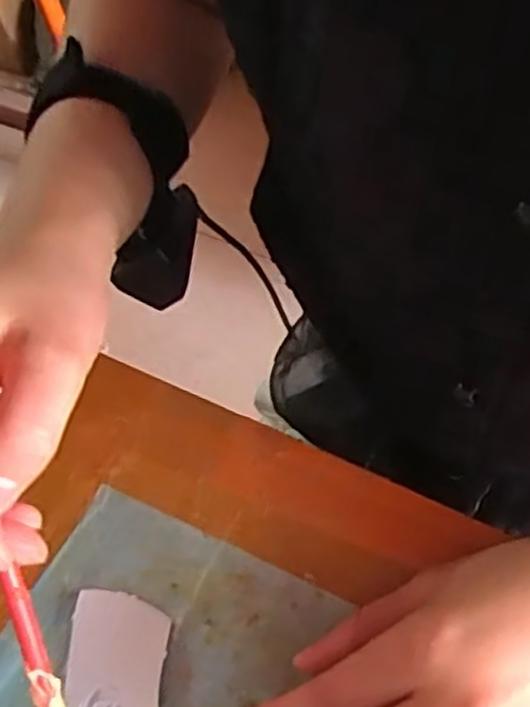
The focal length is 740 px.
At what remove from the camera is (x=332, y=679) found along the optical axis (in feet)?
0.753

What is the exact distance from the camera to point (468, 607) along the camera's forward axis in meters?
0.219

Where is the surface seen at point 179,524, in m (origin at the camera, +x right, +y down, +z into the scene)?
(-0.034, 0.073, 0.305)

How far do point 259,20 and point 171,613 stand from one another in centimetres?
21.1

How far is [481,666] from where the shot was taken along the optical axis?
20.5 cm

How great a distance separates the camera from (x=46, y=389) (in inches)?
9.03

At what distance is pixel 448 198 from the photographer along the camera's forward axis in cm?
22.3

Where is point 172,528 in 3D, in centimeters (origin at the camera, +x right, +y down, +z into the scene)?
(-3.7, 7.5, 30.5)

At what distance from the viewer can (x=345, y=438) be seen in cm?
41.4

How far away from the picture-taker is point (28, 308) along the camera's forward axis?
246 mm

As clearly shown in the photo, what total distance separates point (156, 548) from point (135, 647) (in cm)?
4.1

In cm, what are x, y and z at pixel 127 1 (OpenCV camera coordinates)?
(-5.9, -15.5, 37.3)

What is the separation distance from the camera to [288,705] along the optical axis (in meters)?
0.236

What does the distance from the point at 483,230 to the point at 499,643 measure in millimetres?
125

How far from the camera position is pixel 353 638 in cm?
24.5
